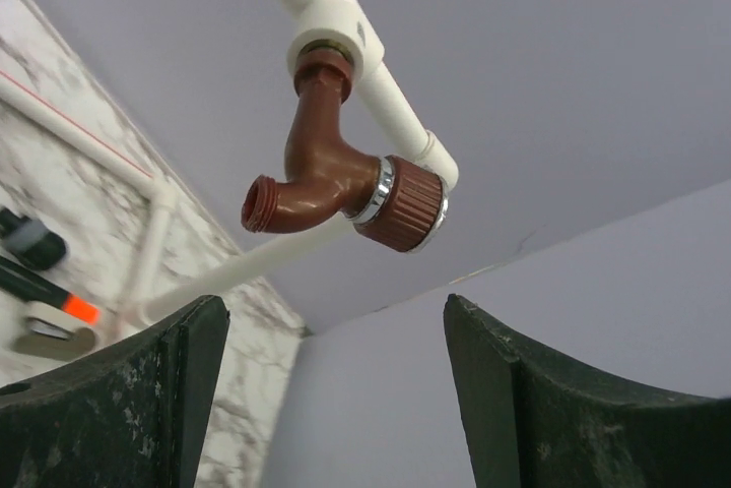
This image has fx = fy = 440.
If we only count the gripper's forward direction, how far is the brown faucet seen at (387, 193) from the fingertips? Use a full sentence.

Along the tool axis, the brown faucet sits beyond the tool tip by 4.4cm.

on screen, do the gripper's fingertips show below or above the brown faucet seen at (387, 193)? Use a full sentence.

In the 2D image, the gripper's fingertips are below the brown faucet seen at (387, 193).

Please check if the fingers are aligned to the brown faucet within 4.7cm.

yes

